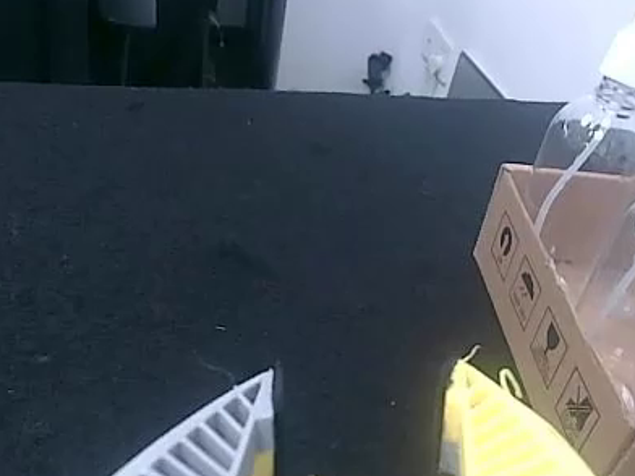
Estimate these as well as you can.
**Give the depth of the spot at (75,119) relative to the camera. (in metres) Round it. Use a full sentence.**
Looking through the camera, the spot at (75,119) is about 0.43 m away.

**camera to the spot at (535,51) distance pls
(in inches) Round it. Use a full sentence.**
The spot at (535,51) is at a depth of 46 in.

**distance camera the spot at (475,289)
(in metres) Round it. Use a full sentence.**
Along the camera's viewing axis, the spot at (475,289) is 0.36 m out.

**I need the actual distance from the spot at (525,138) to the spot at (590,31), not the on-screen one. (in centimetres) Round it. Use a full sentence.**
Between the spot at (525,138) and the spot at (590,31), the distance is 62 cm.

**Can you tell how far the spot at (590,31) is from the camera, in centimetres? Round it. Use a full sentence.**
From where the picture was taken, the spot at (590,31) is about 103 cm away.

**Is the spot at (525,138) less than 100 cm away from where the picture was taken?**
yes

